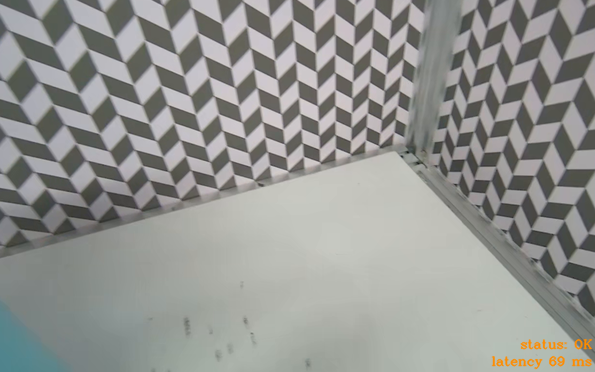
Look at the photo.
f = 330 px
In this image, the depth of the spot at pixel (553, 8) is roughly 30.5 centimetres.
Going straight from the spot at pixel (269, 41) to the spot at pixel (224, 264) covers 23.7 centimetres.
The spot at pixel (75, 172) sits 39.1 centimetres from the camera.
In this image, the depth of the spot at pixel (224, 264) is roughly 35.0 centimetres.
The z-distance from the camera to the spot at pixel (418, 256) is 34.8 centimetres.
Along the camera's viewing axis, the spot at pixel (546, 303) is 31.9 centimetres out.
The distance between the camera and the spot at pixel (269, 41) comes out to 38.4 centimetres.
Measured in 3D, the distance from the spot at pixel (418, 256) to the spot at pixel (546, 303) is 13.7 centimetres.
